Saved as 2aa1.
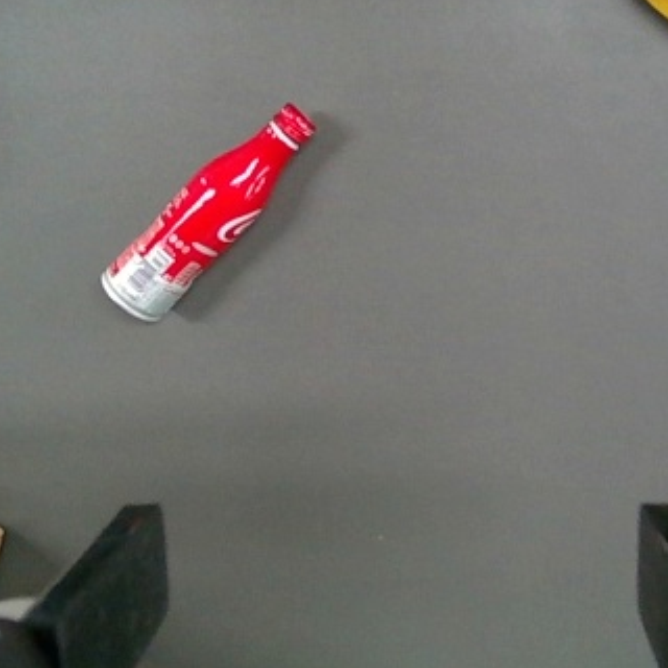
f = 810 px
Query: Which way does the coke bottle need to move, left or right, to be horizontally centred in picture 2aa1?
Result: right
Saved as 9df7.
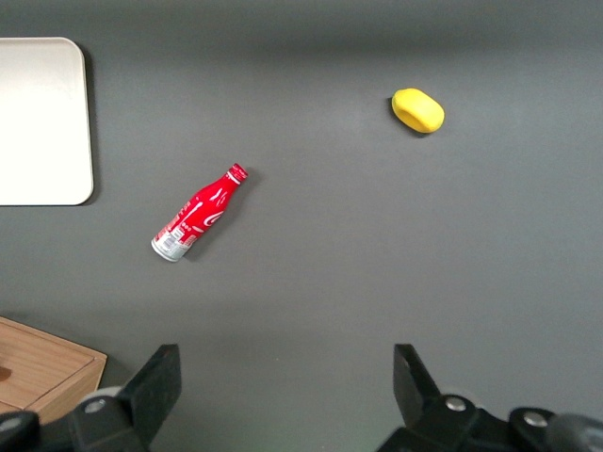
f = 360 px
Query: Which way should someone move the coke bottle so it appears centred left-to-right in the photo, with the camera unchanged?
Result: right
